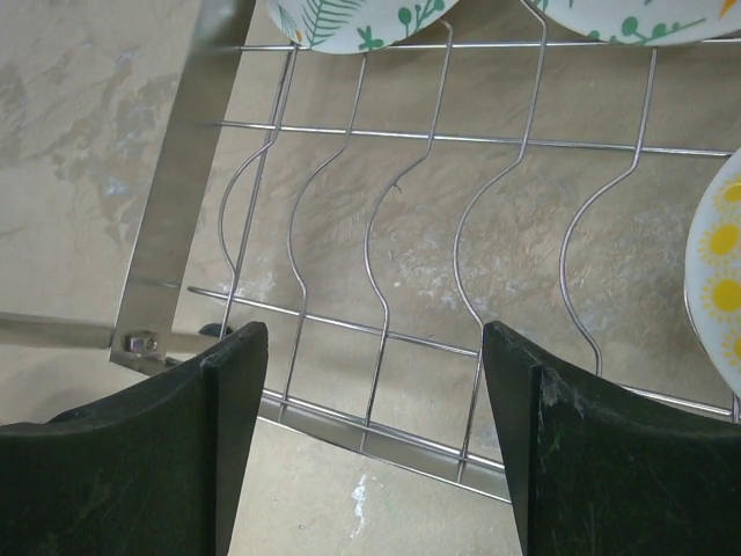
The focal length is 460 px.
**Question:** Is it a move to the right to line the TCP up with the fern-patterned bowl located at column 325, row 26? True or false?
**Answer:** false

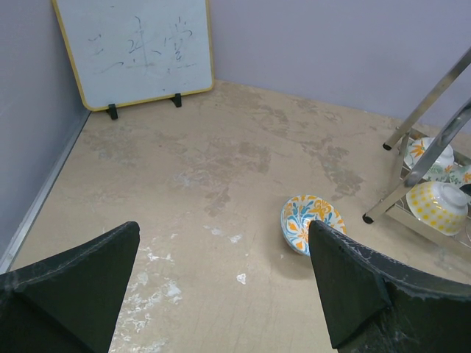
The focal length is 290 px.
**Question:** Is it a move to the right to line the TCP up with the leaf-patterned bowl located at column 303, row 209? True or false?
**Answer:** true

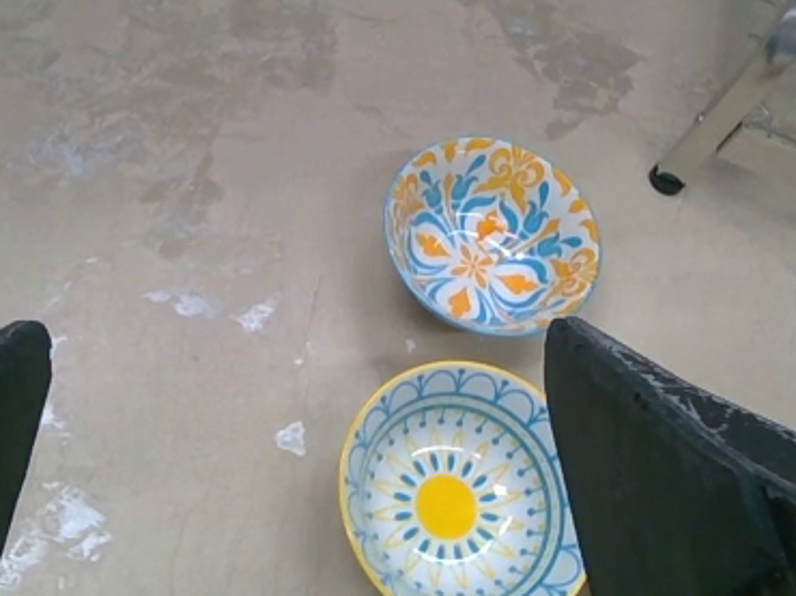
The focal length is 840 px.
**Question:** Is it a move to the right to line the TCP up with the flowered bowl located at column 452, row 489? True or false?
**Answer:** true

